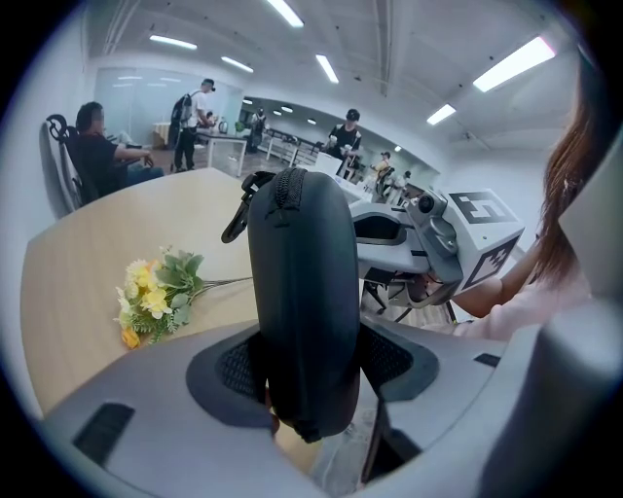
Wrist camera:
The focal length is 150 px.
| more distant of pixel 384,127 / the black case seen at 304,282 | Pixel 384,127. |
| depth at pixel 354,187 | 1600 millimetres. |
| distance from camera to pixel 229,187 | 615 millimetres. |
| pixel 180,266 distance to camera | 199 millimetres. |
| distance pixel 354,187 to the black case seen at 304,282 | 1752 millimetres. |
